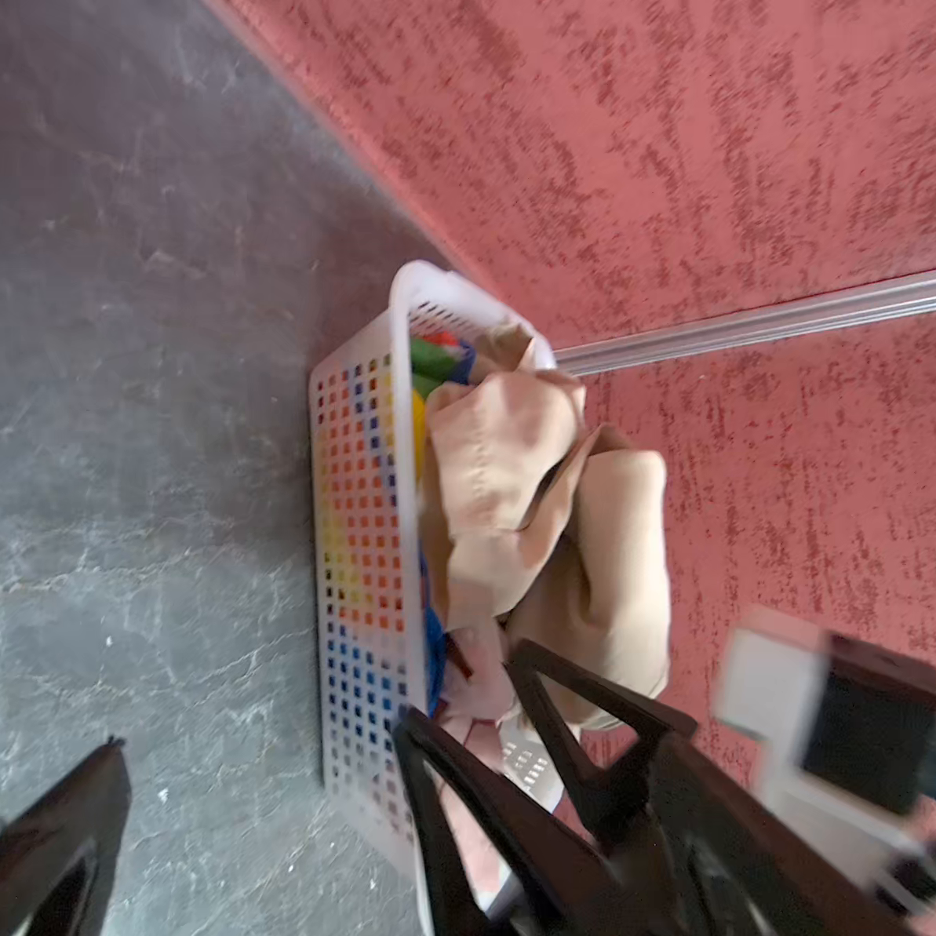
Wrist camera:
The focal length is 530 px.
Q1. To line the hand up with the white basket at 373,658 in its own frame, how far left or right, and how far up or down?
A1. 0.8 cm to the left, 13.9 cm down

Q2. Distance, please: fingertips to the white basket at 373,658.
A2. around 21.4 cm

